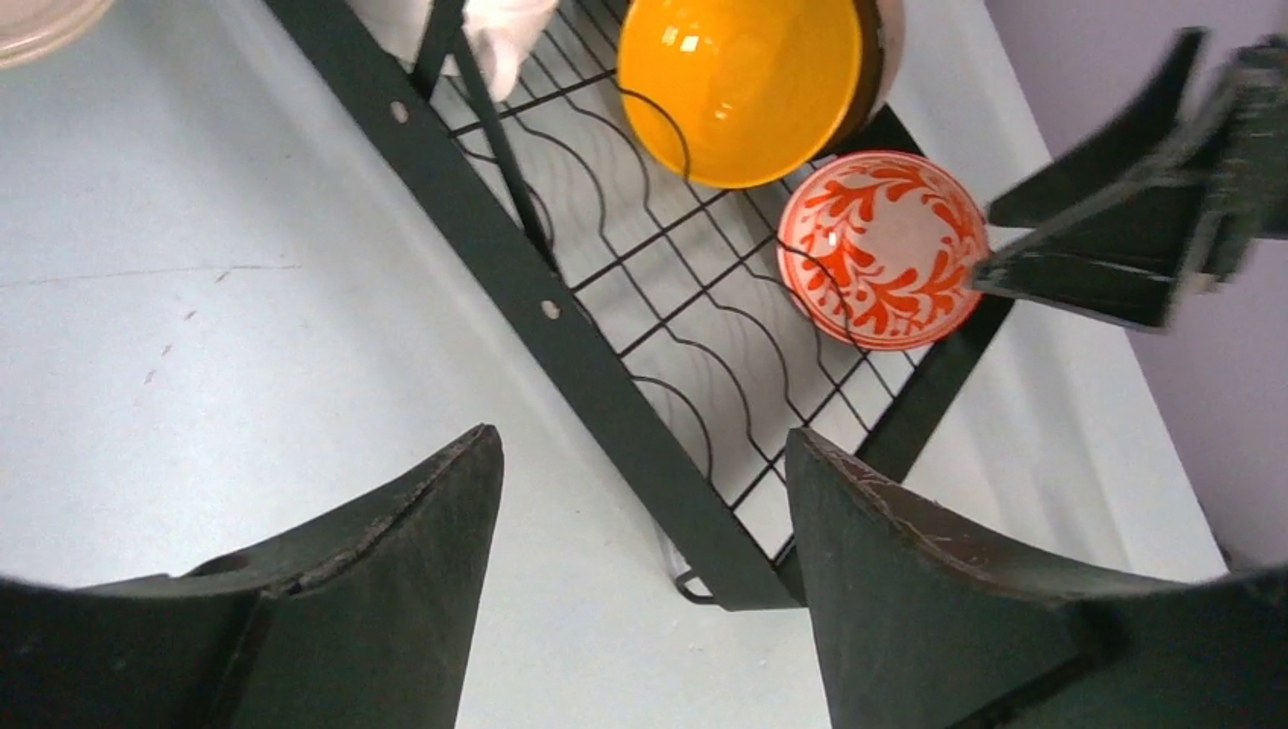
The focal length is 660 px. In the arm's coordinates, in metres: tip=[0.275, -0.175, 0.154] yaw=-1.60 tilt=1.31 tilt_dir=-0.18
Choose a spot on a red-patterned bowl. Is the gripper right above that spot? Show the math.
Red-patterned bowl: at (883, 234)
Where the gripper would land: (467, 529)
Offset right in the picture ≈ 0.200 m
Offset up in the picture ≈ 0.168 m
Picture right, in the arm's axes = (cos(yaw), sin(yaw)) = (cos(-1.60), sin(-1.60)) = (-0.029, -1.000)
Picture up, in the arm's axes = (-sin(yaw), cos(yaw)) = (1.000, -0.029)
Move = offset right · picture right + offset up · picture up = 0.200 · (-0.029, -1.000) + 0.168 · (1.000, -0.029) = (0.162, -0.205) m
New position = tip + move = (0.275, -0.175) + (0.162, -0.205) = (0.437, -0.380) m
Distance to move = √(0.162² + (-0.205)²) = 0.261 m
Lined up (within 0.02 m)? 0.261 ≥ 0.02, so no
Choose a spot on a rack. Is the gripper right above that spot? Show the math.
Rack: at (614, 254)
Where the gripper would land: (467, 529)
Offset right in the picture ≈ 0.051 m
Offset up in the picture ≈ 0.133 m
Picture right, in the arm's axes = (cos(yaw), sin(yaw)) = (cos(-1.60), sin(-1.60)) = (-0.029, -1.000)
Picture up, in the arm's axes = (-sin(yaw), cos(yaw)) = (1.000, -0.029)
Move = offset right · picture right + offset up · picture up = 0.051 · (-0.029, -1.000) + 0.133 · (1.000, -0.029) = (0.132, -0.055) m
New position = tip + move = (0.275, -0.175) + (0.132, -0.055) = (0.407, -0.230) m
Distance to move = √(0.132² + (-0.055)²) = 0.143 m
Lined up (within 0.02 m)? 0.143 ≥ 0.02, so no
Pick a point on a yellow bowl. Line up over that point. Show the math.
Yellow bowl: at (745, 64)
Where the gripper would land: (467, 529)
Offset right in the picture ≈ 0.104 m
Offset up in the picture ≈ 0.242 m
Picture right, in the arm's axes = (cos(yaw), sin(yaw)) = (cos(-1.60), sin(-1.60)) = (-0.029, -1.000)
Picture up, in the arm's axes = (-sin(yaw), cos(yaw)) = (1.000, -0.029)
Move = offset right · picture right + offset up · picture up = 0.104 · (-0.029, -1.000) + 0.242 · (1.000, -0.029) = (0.239, -0.111) m
New position = tip + move = (0.275, -0.175) + (0.239, -0.111) = (0.514, -0.286) m
Distance to move = √(0.239² + (-0.111)²) = 0.264 m
Already lined up (within 0.02 m)? 0.264 ≥ 0.02, so no
